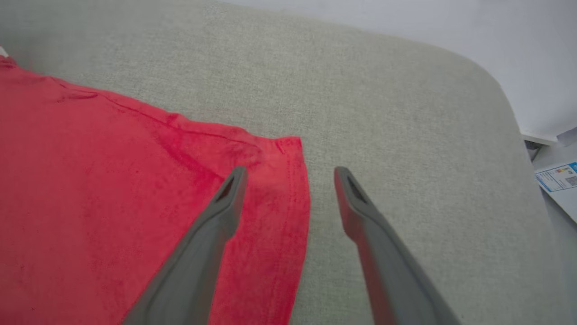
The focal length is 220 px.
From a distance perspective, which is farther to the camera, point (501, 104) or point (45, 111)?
point (501, 104)

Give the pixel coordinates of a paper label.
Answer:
(559,176)

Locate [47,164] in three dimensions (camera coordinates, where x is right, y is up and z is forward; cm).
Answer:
(-17.8, -0.4, 15.5)

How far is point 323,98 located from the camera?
21.7 centimetres

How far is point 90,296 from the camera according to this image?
0.421 feet

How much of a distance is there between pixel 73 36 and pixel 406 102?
356 millimetres

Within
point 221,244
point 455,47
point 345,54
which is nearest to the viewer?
point 221,244

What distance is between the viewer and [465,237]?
0.590 ft

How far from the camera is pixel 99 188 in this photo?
0.15 meters

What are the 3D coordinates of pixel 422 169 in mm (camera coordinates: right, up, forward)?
(124, -10, 199)

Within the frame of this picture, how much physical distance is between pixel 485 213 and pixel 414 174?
7.5 cm

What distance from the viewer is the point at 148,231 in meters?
0.14

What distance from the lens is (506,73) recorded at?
0.46m

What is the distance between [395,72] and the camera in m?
0.25

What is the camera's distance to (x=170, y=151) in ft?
0.55

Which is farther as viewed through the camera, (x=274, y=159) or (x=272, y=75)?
(x=272, y=75)

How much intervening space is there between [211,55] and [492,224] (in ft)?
1.02

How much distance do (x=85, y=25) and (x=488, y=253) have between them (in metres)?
0.45
